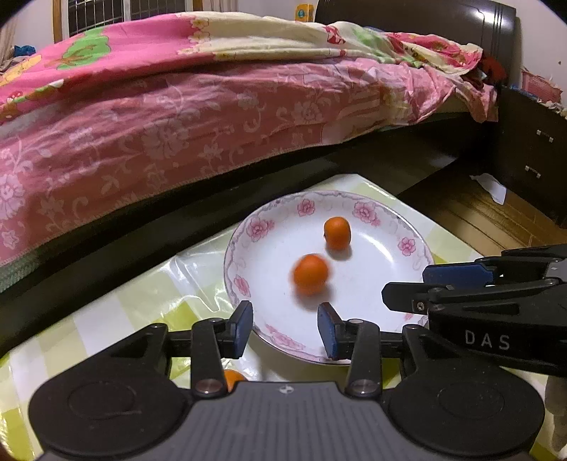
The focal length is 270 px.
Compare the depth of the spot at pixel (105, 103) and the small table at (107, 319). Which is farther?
the small table at (107, 319)
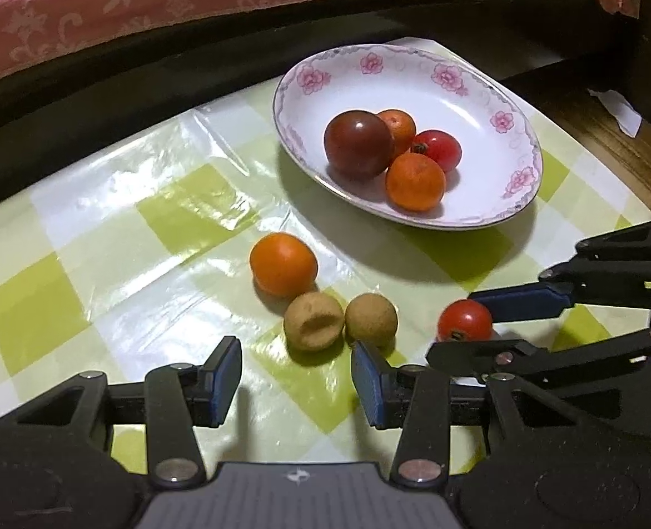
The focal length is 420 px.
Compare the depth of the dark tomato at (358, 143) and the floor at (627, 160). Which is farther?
the floor
